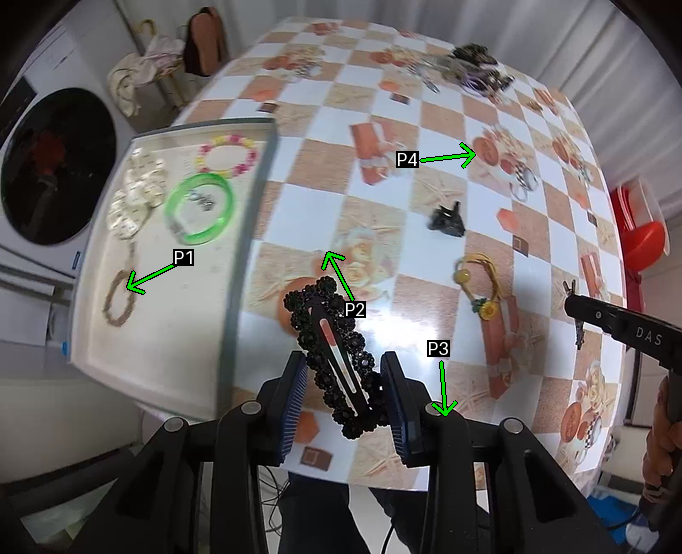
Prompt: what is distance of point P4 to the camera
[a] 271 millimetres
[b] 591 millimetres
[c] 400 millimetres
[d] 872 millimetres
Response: [a]

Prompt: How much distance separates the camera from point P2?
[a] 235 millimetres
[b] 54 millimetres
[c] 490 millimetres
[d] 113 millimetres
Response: [a]

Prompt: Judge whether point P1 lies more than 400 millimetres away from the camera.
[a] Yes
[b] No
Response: [b]

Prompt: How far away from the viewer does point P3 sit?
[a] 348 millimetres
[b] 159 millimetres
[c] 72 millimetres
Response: [c]

